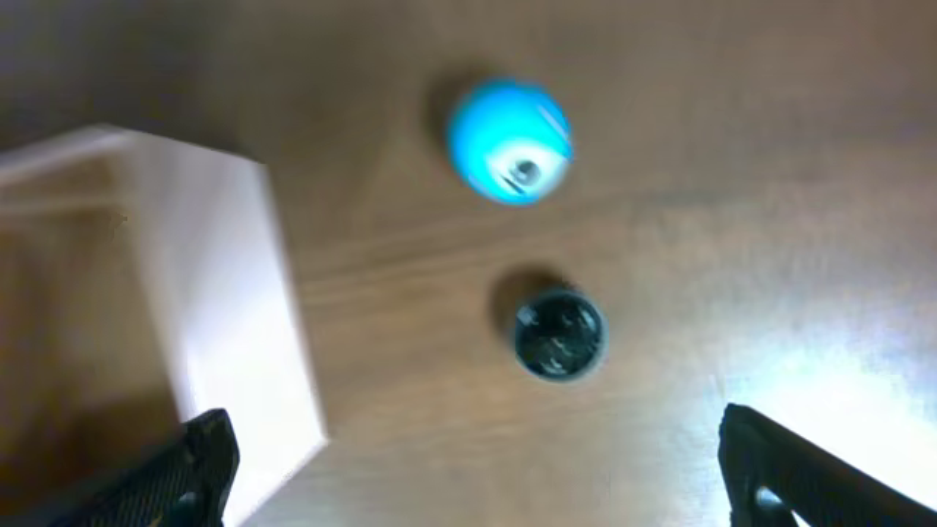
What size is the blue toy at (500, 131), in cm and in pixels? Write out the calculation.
True span: about 6.3 cm
Opposite edges: (466, 97), (555, 186)
Span in pixels = sqrt((555 - 466)^2 + (186 - 97)^2) = 126 px
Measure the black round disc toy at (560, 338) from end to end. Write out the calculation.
True span: about 5.0 cm
Opposite edges: (560, 289), (560, 381)
Span in pixels = 381 - 289 = 92 px
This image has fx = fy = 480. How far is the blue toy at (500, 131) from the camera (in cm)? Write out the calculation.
Depth = focal length * true span / span in pixels = 480 * 6.3 / 126 = 24.0 cm
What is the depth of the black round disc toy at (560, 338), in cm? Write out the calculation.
Depth = focal length * true span / span in pixels = 480 * 5.0 / 92 = 26.1 cm
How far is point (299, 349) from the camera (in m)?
0.307
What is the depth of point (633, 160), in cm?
26.9
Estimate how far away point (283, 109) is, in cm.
30.3
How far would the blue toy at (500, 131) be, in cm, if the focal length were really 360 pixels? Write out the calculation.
Depth = focal length * true span / span in pixels = 360 * 6.3 / 126 = 18.0 cm
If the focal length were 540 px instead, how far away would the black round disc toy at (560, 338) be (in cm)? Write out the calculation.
Depth = focal length * true span / span in pixels = 540 * 5.0 / 92 = 29.3 cm
